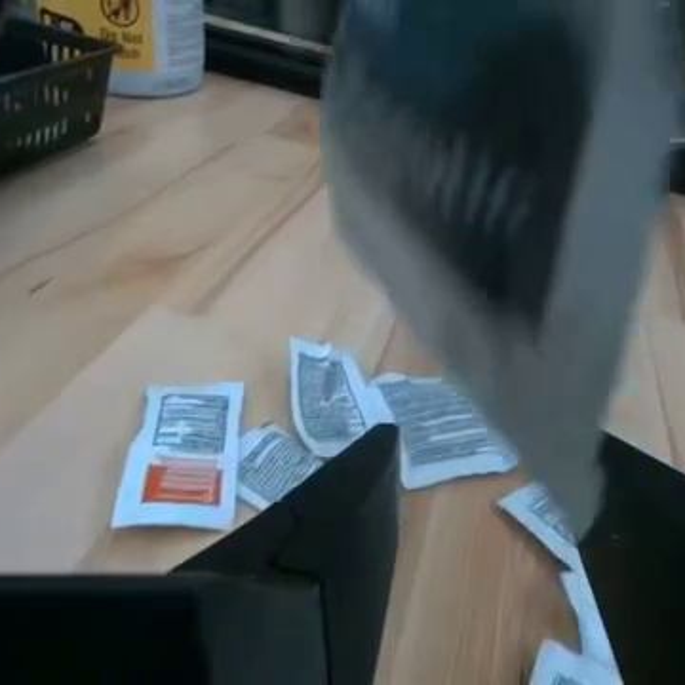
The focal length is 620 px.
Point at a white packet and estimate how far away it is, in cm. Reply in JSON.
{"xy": [179, 476], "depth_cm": 18.7}
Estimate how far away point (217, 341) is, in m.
0.245
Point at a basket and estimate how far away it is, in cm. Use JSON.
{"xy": [35, 105], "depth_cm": 30.3}
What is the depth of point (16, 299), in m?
0.240
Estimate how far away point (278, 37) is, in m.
0.551
